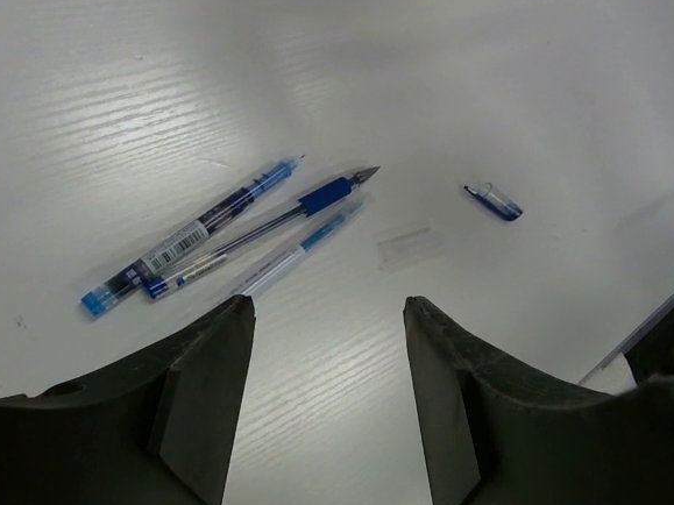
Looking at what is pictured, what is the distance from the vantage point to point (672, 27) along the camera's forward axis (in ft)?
1.429

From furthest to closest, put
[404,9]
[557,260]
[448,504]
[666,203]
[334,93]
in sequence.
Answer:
[666,203] → [557,260] → [404,9] → [334,93] → [448,504]

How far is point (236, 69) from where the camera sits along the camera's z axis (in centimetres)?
22.6

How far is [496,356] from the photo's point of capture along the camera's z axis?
0.091m

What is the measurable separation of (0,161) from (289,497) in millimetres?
190

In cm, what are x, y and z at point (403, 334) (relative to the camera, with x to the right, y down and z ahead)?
(3.7, 4.6, 25.5)

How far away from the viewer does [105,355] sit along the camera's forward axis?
0.612 feet

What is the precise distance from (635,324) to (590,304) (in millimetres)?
59

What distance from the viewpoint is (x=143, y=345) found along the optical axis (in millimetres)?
194

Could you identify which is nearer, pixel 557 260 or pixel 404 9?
pixel 404 9

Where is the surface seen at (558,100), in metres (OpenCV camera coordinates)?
(0.168, -0.116, 0.341)

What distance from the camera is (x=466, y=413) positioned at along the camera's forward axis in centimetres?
7.4

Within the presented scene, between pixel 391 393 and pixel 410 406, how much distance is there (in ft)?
0.049

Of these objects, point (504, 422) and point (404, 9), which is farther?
point (404, 9)

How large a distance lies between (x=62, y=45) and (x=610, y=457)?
231mm

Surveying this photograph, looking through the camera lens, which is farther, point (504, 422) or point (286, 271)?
point (286, 271)

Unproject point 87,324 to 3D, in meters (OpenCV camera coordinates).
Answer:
(-0.101, 0.029, 0.185)

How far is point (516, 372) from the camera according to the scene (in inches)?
3.20

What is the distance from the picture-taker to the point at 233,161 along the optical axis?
22.0cm

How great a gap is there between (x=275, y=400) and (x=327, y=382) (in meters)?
0.029

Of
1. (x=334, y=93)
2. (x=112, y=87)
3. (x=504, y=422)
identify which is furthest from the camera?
(x=334, y=93)

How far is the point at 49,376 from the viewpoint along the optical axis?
0.582ft

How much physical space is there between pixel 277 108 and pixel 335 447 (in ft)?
0.573
